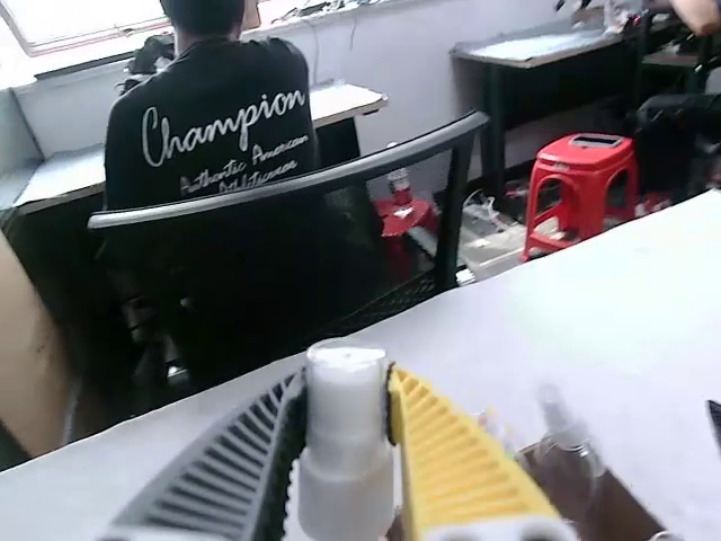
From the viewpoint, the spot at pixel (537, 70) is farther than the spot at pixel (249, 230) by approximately 1.44 m.
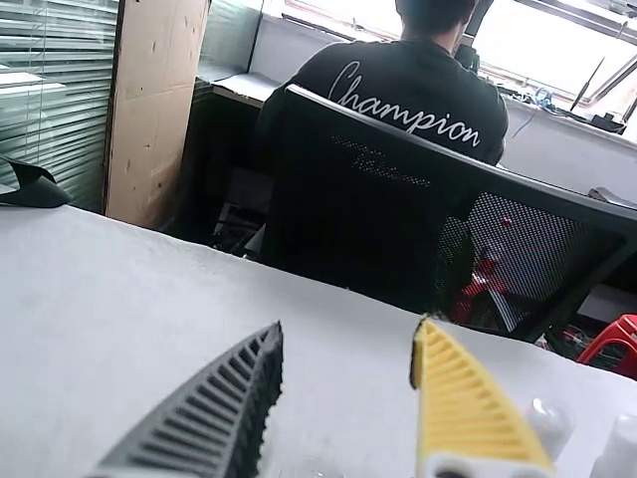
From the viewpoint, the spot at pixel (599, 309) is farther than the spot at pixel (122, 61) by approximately 1.16 m.
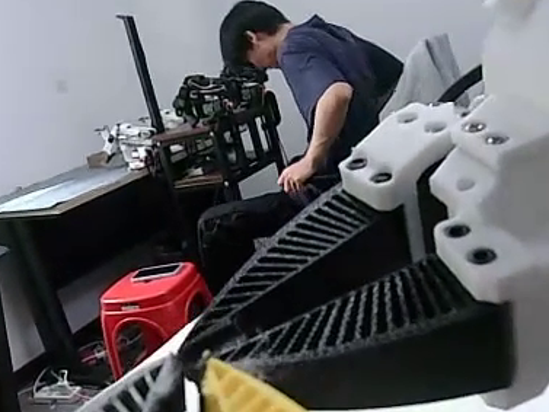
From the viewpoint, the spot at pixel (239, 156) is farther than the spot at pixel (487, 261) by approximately 1.95 m.
